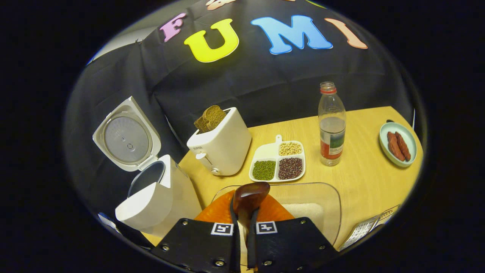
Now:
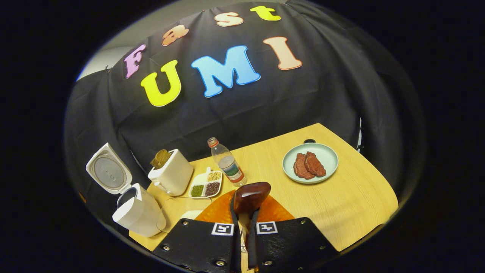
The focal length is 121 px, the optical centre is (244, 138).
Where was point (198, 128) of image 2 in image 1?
[260, 89]
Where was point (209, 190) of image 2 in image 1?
[286, 170]
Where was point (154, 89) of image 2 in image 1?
[202, 45]
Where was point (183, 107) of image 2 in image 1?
[239, 64]
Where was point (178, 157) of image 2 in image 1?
[236, 119]
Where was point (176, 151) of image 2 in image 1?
[233, 109]
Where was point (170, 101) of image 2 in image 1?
[224, 56]
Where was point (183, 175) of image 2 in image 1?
[240, 146]
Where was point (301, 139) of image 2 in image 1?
[383, 118]
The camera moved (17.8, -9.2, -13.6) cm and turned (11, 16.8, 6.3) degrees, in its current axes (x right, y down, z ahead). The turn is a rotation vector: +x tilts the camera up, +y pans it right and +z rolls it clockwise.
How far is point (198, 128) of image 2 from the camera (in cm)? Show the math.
Match in image 1: (260, 89)
Lens distortion: too large to triangulate
Estimated depth ≈ 73.1 cm
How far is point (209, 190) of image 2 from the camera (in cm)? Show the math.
Match in image 1: (286, 170)
Lens distortion: too large to triangulate
Estimated depth ≈ 43.5 cm
